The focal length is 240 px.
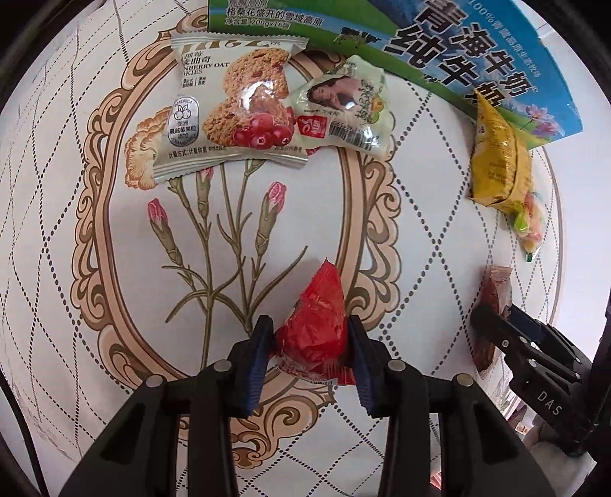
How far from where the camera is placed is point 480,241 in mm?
137

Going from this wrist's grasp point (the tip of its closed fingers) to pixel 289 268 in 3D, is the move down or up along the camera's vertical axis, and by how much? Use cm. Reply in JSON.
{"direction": "up", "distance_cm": 3.1}

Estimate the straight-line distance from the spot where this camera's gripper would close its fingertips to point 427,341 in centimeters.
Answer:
7.9

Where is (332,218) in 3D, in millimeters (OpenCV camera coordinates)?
(12, -22, 122)

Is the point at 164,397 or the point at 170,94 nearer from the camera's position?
the point at 164,397

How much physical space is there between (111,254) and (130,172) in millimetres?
47

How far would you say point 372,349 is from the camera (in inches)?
3.27

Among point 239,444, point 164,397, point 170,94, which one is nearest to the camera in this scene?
point 164,397

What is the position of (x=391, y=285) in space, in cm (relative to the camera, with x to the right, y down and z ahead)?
(4.7, 1.5, 12.7)

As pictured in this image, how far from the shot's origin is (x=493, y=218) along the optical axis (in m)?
0.141

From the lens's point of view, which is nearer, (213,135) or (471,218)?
(213,135)

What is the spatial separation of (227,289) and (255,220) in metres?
0.038

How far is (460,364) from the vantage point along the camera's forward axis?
5.65 inches

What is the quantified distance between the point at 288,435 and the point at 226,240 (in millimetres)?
137

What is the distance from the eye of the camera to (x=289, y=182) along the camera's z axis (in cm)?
11.6

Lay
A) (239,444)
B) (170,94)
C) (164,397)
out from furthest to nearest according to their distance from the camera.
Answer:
(239,444) > (170,94) > (164,397)

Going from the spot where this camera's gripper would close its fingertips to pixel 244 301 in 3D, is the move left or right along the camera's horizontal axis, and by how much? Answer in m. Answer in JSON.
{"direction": "left", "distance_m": 0.033}

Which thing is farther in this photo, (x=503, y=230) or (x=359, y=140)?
(x=503, y=230)

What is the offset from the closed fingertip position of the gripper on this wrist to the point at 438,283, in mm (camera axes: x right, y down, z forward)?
(82, -20, 0)

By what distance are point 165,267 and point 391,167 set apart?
0.138m

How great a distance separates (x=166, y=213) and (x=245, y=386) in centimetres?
9.3

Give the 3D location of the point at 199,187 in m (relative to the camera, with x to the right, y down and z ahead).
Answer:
(-0.057, -0.037, 0.107)

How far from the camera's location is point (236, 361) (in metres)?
0.076

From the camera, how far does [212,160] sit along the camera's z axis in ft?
0.345

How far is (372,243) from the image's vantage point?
125 mm

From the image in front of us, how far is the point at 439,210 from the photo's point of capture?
0.129 m

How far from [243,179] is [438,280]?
128 mm
